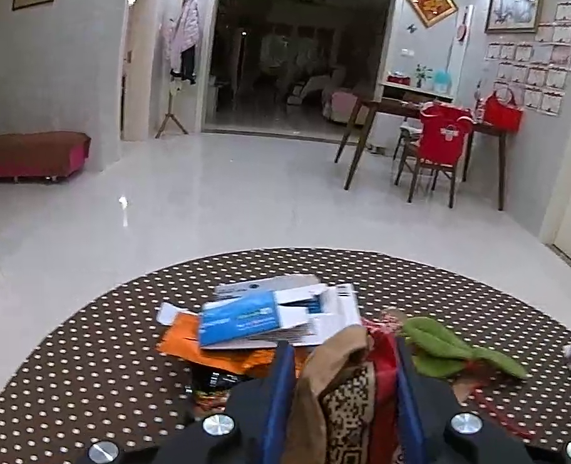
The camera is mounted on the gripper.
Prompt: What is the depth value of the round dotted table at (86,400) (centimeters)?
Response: Roughly 24.0 cm.

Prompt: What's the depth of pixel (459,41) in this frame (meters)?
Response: I'd estimate 3.994 m.

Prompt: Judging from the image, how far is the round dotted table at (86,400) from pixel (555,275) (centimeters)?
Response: Straight line: 265.3 cm.

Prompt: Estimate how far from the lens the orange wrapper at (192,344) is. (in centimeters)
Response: About 26.5 cm from the camera.

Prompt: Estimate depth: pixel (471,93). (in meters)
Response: I'd estimate 3.771 m.

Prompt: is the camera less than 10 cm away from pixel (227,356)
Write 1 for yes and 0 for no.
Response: 0

